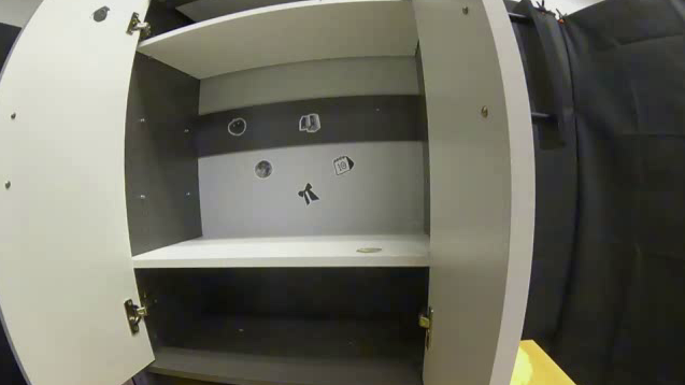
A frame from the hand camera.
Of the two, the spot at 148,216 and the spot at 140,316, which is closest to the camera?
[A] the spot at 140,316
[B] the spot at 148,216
A
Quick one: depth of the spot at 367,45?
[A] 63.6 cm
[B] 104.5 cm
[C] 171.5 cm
A
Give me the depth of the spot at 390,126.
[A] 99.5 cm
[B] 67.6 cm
B
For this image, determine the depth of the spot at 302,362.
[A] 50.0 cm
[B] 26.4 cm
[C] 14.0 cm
A
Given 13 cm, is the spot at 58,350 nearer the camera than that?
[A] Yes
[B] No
B
